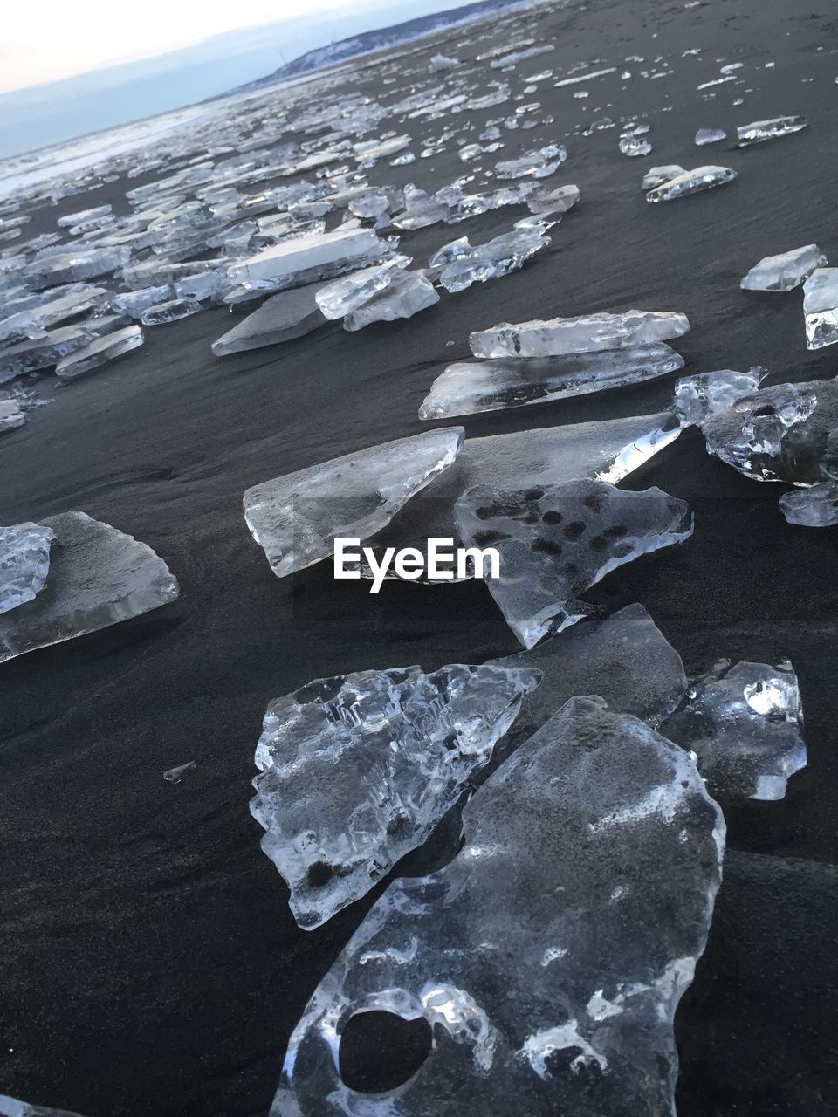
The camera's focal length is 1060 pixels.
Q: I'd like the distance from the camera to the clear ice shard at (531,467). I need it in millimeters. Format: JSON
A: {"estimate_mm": 1435}
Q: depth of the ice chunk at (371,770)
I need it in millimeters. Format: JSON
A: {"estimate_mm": 1034}
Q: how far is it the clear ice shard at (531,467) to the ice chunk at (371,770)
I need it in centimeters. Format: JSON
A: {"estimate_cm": 55.7}
